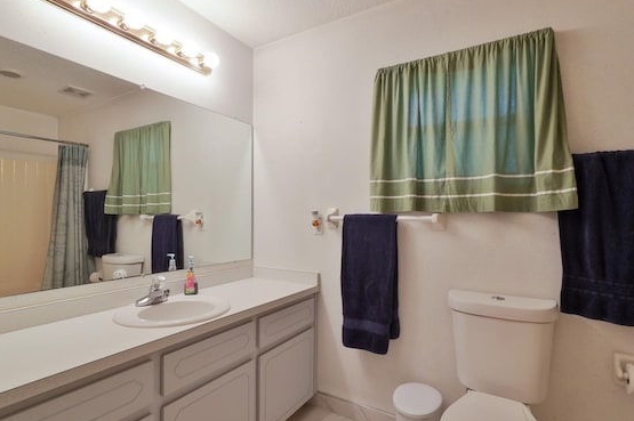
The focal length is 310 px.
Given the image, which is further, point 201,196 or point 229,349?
point 201,196

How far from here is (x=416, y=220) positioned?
1.63 meters

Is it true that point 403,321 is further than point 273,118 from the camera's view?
No

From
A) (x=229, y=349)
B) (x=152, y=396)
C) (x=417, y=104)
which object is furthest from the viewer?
(x=417, y=104)

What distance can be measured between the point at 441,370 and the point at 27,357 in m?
1.71

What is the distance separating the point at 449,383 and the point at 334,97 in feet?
5.70

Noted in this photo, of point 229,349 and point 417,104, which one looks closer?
point 229,349

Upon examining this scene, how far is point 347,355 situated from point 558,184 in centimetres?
142

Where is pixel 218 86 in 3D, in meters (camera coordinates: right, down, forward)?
(-0.64, -0.81, 2.04)

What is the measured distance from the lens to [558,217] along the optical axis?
52.8 inches

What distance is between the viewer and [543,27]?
140cm

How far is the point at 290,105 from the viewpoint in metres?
2.10

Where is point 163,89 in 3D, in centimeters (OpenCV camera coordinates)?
(-85, -67, 175)

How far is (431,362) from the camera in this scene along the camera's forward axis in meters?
1.61

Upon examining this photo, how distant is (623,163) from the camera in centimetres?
121

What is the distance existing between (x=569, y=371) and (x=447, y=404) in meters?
0.58

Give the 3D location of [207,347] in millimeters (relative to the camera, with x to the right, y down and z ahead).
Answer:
(-456, 572, 1274)

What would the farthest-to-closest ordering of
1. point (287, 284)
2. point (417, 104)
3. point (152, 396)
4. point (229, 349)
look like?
point (287, 284) > point (417, 104) > point (229, 349) > point (152, 396)

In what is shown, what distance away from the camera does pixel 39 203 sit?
129cm

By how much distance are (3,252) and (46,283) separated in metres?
0.18

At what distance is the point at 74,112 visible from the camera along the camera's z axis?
140 centimetres

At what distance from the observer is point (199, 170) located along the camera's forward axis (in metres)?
1.98

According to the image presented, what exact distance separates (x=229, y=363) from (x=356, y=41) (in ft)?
6.12
